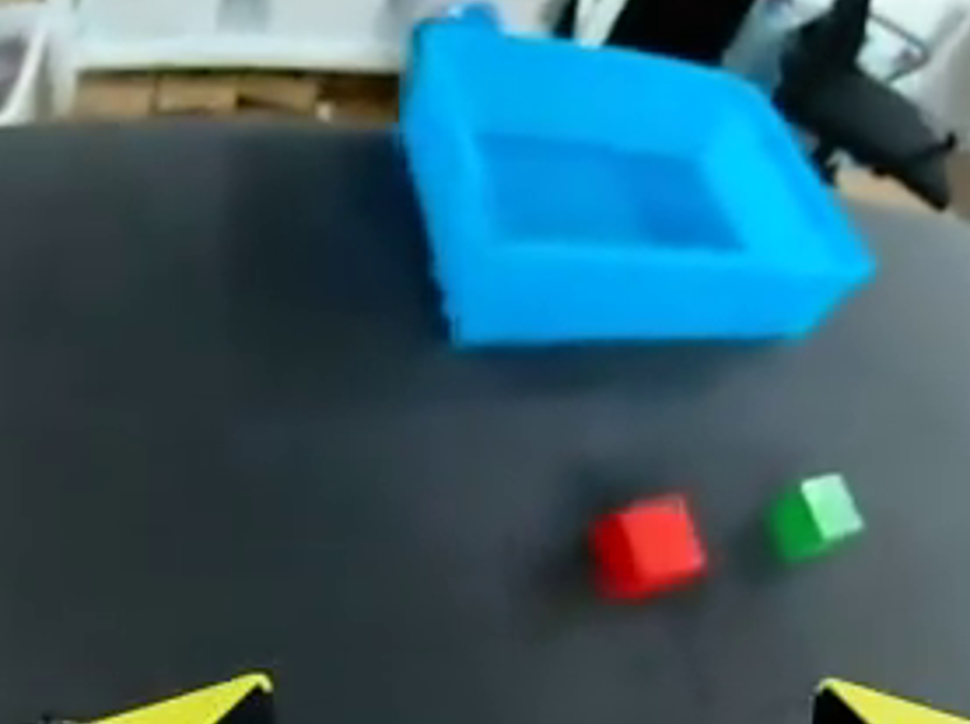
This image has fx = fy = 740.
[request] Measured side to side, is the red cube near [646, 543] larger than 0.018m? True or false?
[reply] true
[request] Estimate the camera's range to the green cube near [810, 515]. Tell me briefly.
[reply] In camera coordinates, the green cube near [810, 515] has a depth of 12.9in.
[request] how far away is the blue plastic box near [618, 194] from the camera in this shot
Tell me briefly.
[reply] In this image, the depth of the blue plastic box near [618, 194] is roughly 17.1in.
